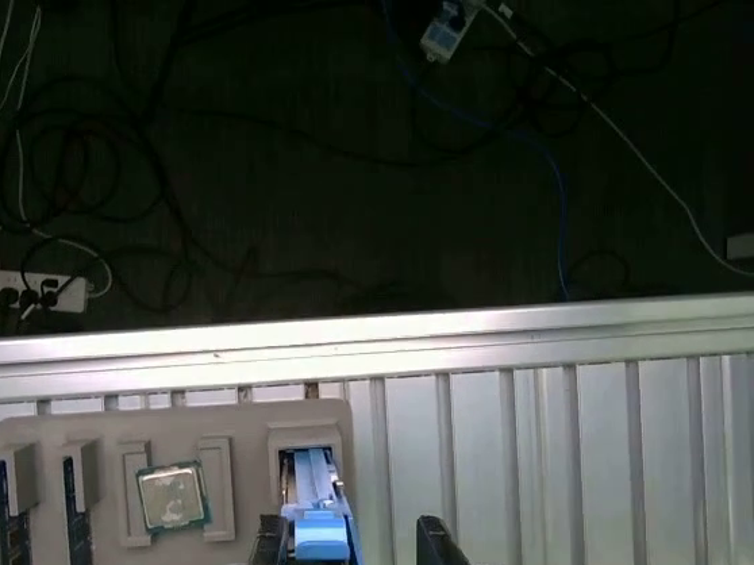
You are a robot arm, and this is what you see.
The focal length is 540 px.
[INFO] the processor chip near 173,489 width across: 3.5 centimeters
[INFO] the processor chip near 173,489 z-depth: 30.0 centimeters
